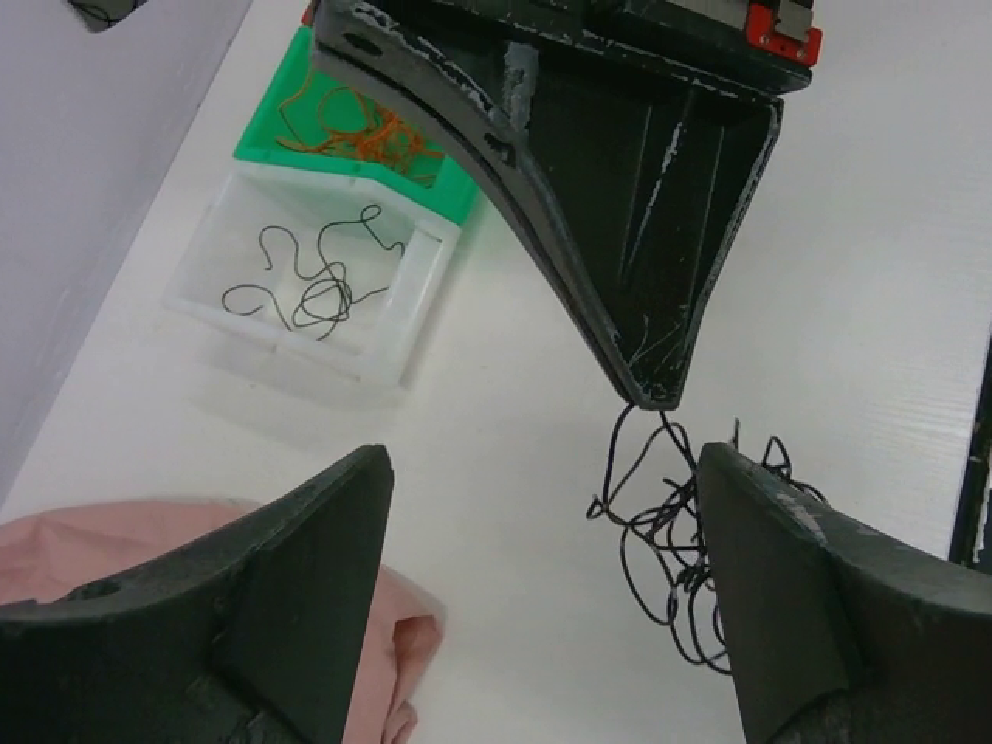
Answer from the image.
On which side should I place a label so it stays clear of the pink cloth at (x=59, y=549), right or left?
Right
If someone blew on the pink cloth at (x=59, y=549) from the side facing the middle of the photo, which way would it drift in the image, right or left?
Left
